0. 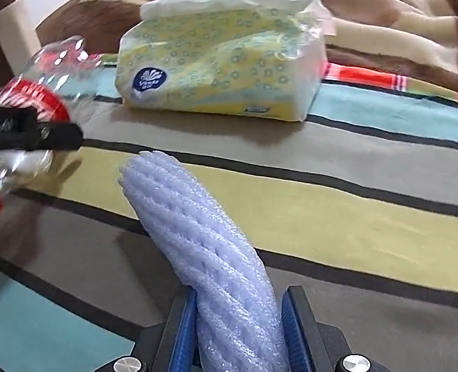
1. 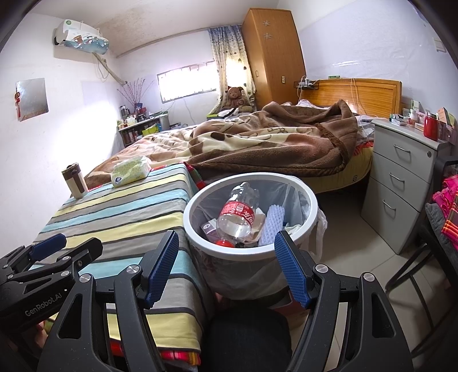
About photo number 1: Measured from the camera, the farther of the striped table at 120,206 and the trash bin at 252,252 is the striped table.
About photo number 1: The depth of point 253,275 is 23.5 centimetres.
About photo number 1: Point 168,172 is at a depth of 54.8 centimetres.
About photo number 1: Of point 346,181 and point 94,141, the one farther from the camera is point 94,141.
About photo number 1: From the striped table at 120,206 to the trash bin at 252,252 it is 36.1 centimetres.
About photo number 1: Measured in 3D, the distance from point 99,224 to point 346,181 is 99.8 centimetres.
